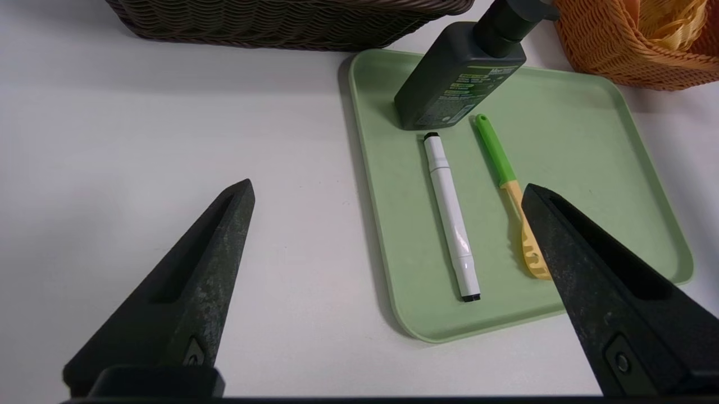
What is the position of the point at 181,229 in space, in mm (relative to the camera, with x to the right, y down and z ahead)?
(-123, 17, 250)

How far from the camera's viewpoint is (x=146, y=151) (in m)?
0.26

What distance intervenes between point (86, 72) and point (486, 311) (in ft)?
1.19

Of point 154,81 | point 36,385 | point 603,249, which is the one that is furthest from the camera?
point 154,81

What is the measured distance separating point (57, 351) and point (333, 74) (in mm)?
286

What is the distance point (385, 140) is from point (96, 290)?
0.24m

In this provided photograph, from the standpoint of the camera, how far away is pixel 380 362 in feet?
0.87

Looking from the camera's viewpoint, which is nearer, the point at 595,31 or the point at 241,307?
the point at 241,307

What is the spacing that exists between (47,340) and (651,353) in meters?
0.28

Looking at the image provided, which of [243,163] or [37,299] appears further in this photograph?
[243,163]

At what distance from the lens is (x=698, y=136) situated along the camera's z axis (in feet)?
1.75

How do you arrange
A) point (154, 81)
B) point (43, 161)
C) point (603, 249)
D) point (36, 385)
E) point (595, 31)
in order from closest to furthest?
point (603, 249) → point (36, 385) → point (43, 161) → point (154, 81) → point (595, 31)

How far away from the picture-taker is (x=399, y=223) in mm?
305

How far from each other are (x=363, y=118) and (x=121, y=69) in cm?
19.4

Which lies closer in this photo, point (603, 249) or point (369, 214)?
point (603, 249)

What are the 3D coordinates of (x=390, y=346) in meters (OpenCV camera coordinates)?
(0.023, 0.107, 0.271)

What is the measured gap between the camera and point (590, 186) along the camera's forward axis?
16.00 inches

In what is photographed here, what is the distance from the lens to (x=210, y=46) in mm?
303

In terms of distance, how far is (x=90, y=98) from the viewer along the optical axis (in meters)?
0.26

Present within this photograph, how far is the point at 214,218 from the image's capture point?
0.10 metres

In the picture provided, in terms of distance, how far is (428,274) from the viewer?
0.30 metres

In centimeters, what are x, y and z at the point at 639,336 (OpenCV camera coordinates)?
(5.6, 2.6, 7.2)

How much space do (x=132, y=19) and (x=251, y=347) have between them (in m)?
0.25
